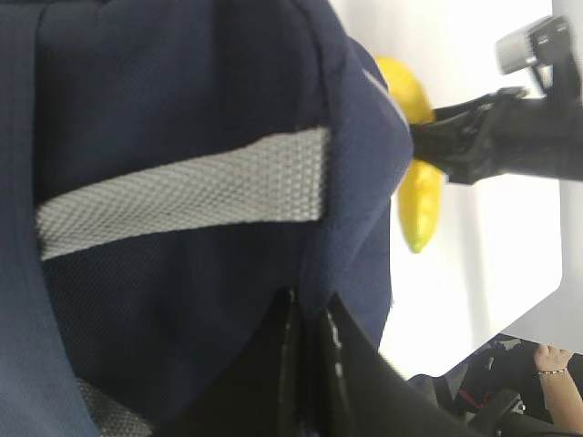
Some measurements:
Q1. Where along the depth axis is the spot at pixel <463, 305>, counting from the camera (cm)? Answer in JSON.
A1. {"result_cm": 55.4}

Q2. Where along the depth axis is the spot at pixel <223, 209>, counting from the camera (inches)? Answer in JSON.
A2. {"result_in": 4.1}

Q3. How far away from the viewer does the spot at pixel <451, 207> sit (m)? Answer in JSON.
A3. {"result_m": 0.528}

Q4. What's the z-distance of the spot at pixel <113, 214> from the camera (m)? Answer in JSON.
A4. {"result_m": 0.105}

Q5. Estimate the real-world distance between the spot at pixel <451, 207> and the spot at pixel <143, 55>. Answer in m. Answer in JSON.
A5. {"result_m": 0.468}

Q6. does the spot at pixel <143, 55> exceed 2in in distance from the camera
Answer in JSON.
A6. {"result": true}

